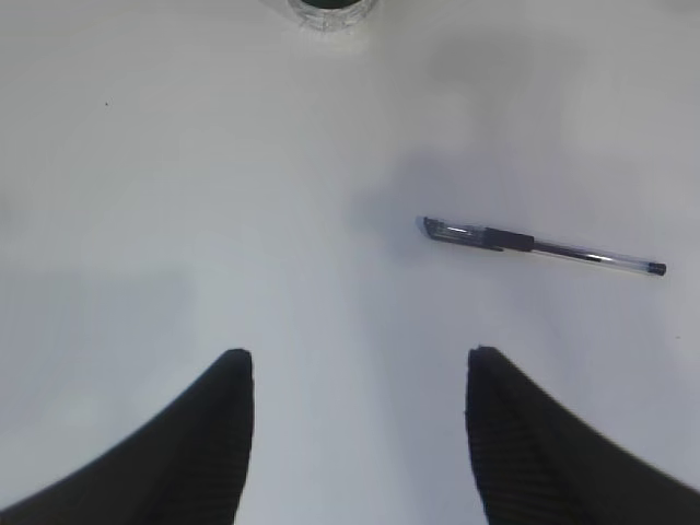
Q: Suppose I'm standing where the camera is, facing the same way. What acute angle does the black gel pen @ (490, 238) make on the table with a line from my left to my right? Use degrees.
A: 10
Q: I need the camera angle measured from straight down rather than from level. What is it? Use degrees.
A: 11
